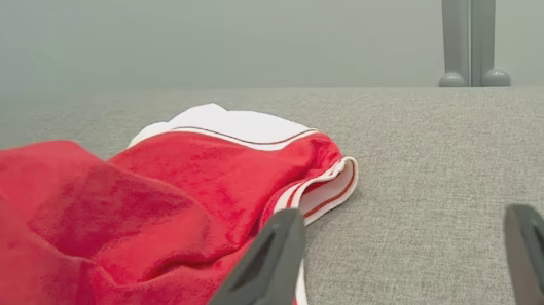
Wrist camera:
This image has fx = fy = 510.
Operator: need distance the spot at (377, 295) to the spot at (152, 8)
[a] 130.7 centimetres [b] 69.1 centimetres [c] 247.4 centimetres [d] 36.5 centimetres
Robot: b
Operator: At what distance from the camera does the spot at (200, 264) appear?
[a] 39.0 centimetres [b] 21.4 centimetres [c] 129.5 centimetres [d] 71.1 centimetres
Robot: b
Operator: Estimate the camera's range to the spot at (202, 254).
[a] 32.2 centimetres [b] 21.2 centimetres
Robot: b
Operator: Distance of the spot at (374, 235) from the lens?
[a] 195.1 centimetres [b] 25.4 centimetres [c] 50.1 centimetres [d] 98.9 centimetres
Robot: b
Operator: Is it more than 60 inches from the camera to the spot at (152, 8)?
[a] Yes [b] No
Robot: b
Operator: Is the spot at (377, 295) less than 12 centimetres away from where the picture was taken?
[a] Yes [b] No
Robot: b
